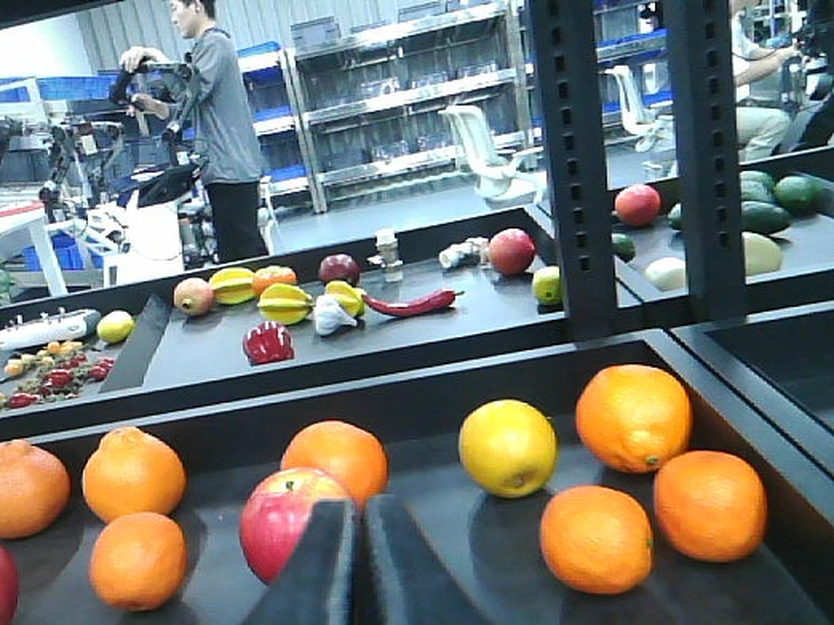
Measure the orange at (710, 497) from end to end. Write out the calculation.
Real size ~ 7.4 cm
Endpoints: (710, 451), (710, 560)
Size in pixels = 560 - 451 = 109 px
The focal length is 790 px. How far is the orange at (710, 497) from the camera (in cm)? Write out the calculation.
Depth = focal length * real size / size in pixels = 790 * 7.4 / 109 = 53.6 cm
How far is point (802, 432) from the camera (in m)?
0.57
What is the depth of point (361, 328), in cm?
125.6
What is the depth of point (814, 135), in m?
2.37
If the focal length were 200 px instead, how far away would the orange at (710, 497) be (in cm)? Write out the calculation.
Depth = focal length * real size / size in pixels = 200 * 7.4 / 109 = 13.6 cm
